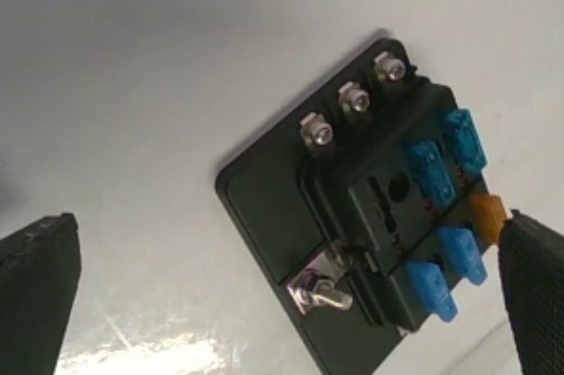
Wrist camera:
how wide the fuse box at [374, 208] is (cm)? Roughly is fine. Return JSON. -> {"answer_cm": 7}
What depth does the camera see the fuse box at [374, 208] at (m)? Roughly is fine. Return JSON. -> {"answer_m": 0.19}
